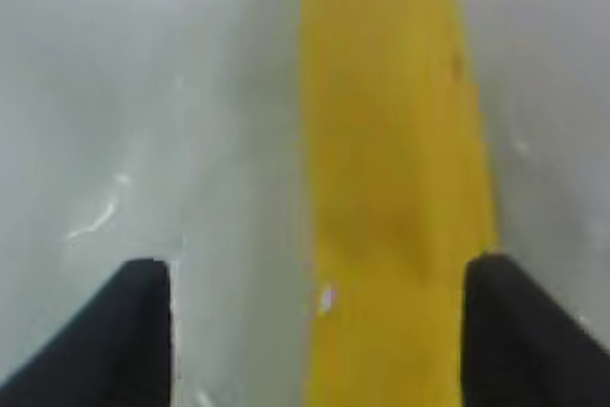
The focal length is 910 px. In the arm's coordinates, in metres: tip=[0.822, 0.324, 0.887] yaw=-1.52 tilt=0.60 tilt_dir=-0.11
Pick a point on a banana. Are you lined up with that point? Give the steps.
Banana: pixel (392, 226)
Where the gripper would land if lowered vertically: (266, 307)
Offset right in the image ≈ 0.023 m
Offset up in the image ≈ 0.017 m
Image right, in the arm's axes = (cos(yaw), sin(yaw)) = (cos(-1.52), sin(-1.52)) = (0.051, -0.999)
Image up, in the arm's axes = (-sin(yaw), cos(yaw)) = (0.999, 0.051)
Move = offset right × image right + offset up × image up = 0.023 × (0.051, -0.999) + 0.017 × (0.999, 0.051) = (0.018, -0.022) m
New position = tip + move = (0.822, 0.324) + (0.018, -0.022) = (0.840, 0.302) m
Length of the move = √(0.018² + (-0.022)²) = 0.028 m
Lined up (within 0.02 m)? 0.028 ≥ 0.02, so no
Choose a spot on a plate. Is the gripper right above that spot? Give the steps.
Plate: pixel (8, 226)
Where the gripper would land if lowered vertically: (266, 307)
Offset right in the image ≈ -0.063 m
Offset up in the image ≈ 0.018 m
Image right, in the arm's axes = (cos(yaw), sin(yaw)) = (cos(-1.52), sin(-1.52)) = (0.051, -0.999)
Image up, in the arm's axes = (-sin(yaw), cos(yaw)) = (0.999, 0.051)
Move = offset right × image right + offset up × image up = -0.063 × (0.051, -0.999) + 0.018 × (0.999, 0.051) = (0.015, 0.064) m
New position = tip + move = (0.822, 0.324) + (0.015, 0.064) = (0.837, 0.388) m
Length of the move = √(0.015² + 0.064²) = 0.066 m
Lined up (within 0.02 m)? 0.066 ≥ 0.02, so no
